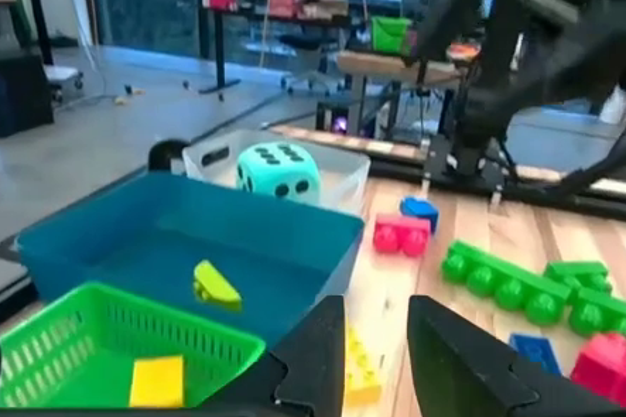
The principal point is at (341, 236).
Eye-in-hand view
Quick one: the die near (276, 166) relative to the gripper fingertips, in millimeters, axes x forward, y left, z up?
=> (396, 81, 96)
